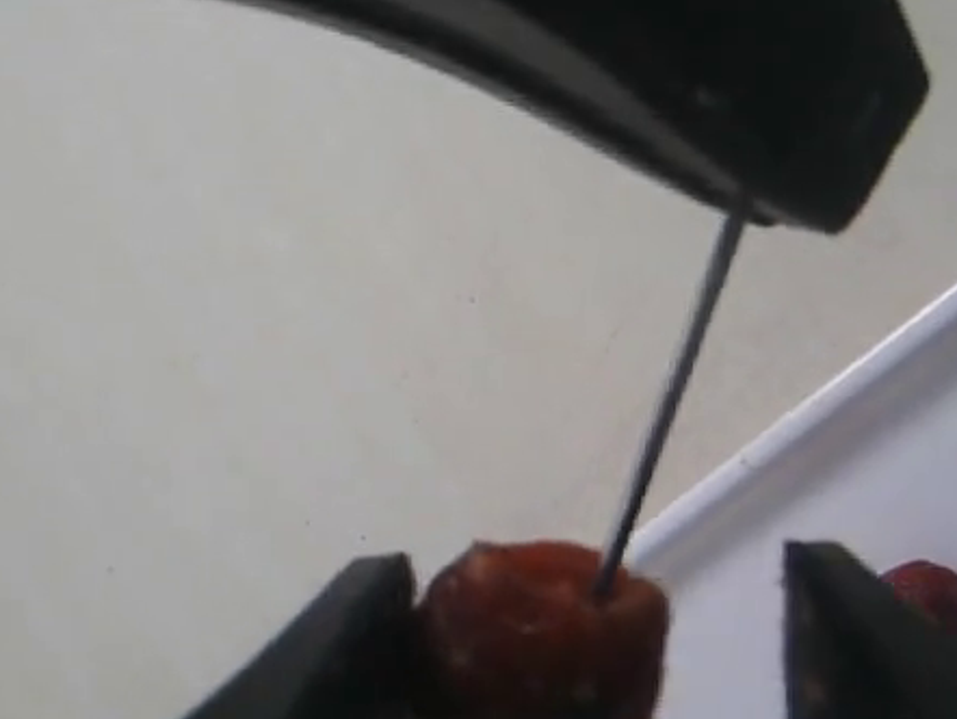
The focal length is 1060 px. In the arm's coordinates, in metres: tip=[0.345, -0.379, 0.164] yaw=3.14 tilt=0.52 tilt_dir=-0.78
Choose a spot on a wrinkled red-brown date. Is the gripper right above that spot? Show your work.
Wrinkled red-brown date: pixel (535, 685)
Where the gripper would land: (593, 627)
Gap right in the picture ≈ -0.001 m
Gap up in the picture ≈ -0.003 m
Picture right, in the arm's axes = (cos(yaw), sin(yaw)) = (cos(3.14), sin(3.14)) = (-1.000, 0.002)
Picture up, in the arm's axes = (-sin(yaw), cos(yaw)) = (-0.002, -1.000)
Move = gap right × picture right + gap up × picture up = -0.001 × (-1.000, 0.002) + (-0.003) × (-0.002, -1.000) = (0.001, 0.003) m
Target = tip + move = (0.345, -0.379) + (0.001, 0.003) = (0.346, -0.376) m
Distance to move = √(0.001² + 0.003²) = 0.003 m
Lined up (within 0.02 m)? 0.003 < 0.02, so yes
